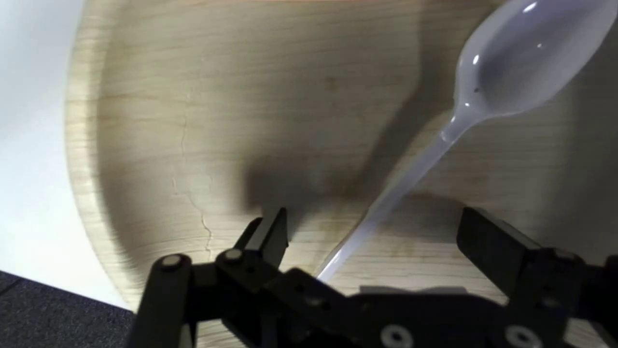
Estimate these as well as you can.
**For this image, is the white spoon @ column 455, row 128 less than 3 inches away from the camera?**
No

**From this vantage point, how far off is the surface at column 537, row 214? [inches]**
6.0 inches

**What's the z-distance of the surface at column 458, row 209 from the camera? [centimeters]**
15.6 centimeters

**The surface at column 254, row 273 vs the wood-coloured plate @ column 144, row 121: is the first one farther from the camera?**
No

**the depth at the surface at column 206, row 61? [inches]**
5.4 inches

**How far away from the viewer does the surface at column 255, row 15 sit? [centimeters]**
13.1 centimeters

